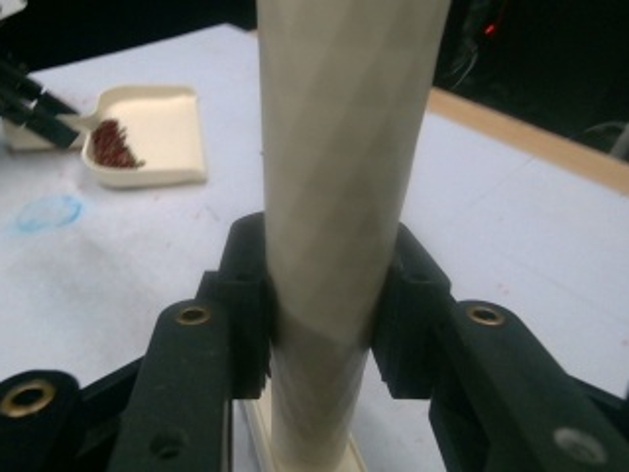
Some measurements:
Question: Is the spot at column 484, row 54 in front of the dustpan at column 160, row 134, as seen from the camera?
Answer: nope

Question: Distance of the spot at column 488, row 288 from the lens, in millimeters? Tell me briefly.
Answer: The camera is 302 mm from the spot at column 488, row 288.

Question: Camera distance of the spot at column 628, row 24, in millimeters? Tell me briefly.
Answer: Somewhere near 1377 mm.

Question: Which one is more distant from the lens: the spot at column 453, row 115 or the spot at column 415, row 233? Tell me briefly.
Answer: The spot at column 453, row 115 sits farther back.

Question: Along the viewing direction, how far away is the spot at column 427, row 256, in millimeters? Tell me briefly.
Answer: Its depth is about 86 mm.

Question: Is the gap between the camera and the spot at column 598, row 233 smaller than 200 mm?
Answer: nope

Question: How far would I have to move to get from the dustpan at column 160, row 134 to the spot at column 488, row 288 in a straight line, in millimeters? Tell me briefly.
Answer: Around 325 mm, point to point.

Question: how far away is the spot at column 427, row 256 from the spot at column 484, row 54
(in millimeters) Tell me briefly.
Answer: I get 2031 mm.

